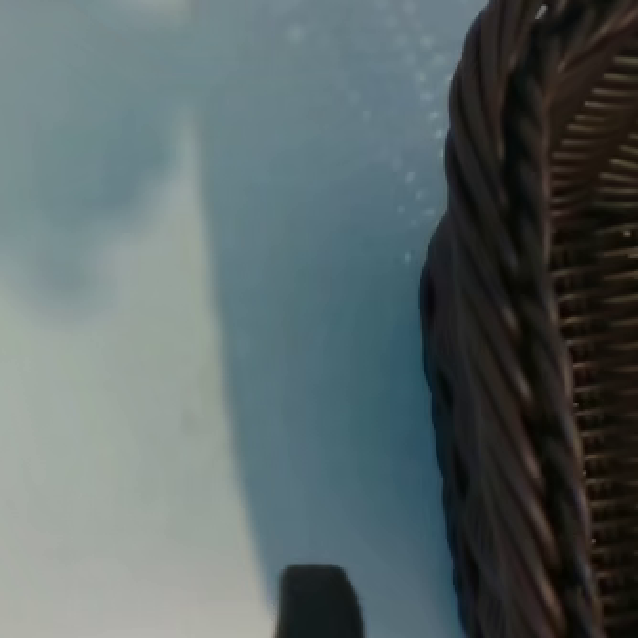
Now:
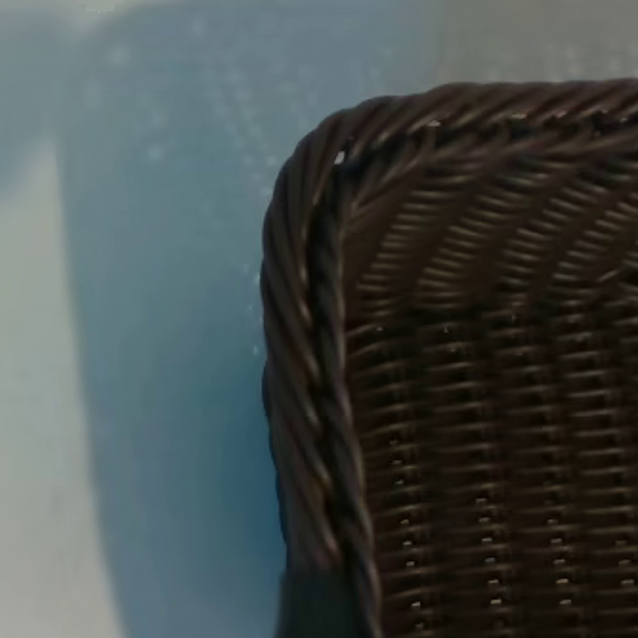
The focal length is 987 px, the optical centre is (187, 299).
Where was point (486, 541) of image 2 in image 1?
out of view
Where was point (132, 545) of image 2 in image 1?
[274, 469]
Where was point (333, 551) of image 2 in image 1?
[535, 476]
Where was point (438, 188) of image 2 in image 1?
out of view
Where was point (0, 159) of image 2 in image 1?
[125, 42]
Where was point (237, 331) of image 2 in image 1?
[388, 235]
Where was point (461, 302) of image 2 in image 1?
out of view
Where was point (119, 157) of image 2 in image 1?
[255, 39]
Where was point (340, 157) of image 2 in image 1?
[542, 11]
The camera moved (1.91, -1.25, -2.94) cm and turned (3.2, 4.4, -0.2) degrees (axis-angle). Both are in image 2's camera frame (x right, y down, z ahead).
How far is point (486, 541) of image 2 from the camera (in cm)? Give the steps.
Match in image 1: out of view, so can't triangulate
Depth by eye ≈ 32.0 cm
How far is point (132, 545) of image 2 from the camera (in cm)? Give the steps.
Match in image 1: (274, 469)
Lens distortion: small
With the camera's turn undone = (274, 469) rotated by (-3.2, -4.4, 0.2) degrees = (198, 526)
Shift in x = 198 - 132 = 66 px
Pixels from centre = 198 - 187 = 11 px
Depth = (focal length · move right - pixels from centre · move ahead) / shift = (987 · 1.91 - 11 · (-2.94)) / 66 = (1885.17 - (-32.34)) / 66 = 1917.51 / 66 = 29.1 cm
